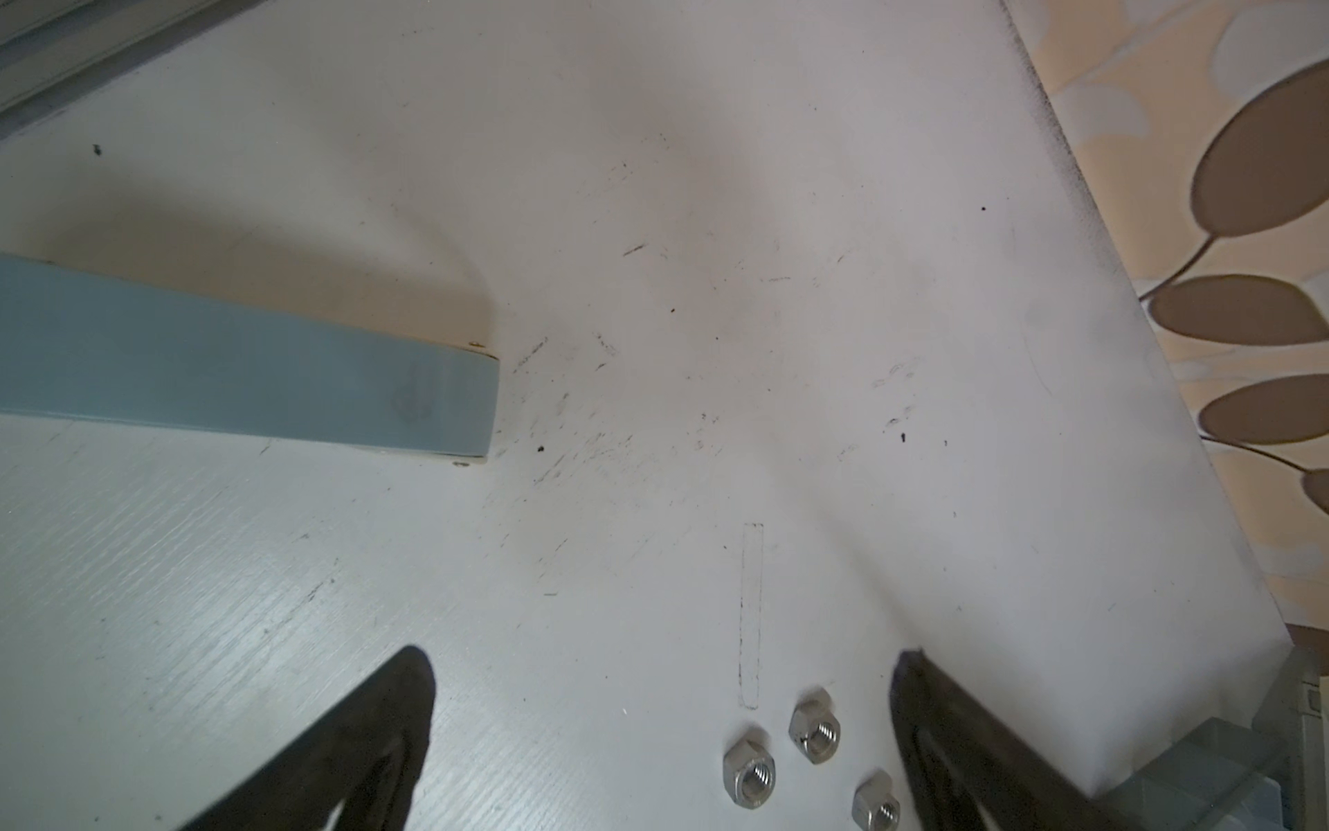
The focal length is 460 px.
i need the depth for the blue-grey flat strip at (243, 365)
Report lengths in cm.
About 12.2 centimetres.
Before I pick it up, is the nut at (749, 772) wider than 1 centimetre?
Yes
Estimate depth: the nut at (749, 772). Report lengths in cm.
Depth: 23.8 centimetres.
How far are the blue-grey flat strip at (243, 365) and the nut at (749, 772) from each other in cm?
26.7 centimetres or so.
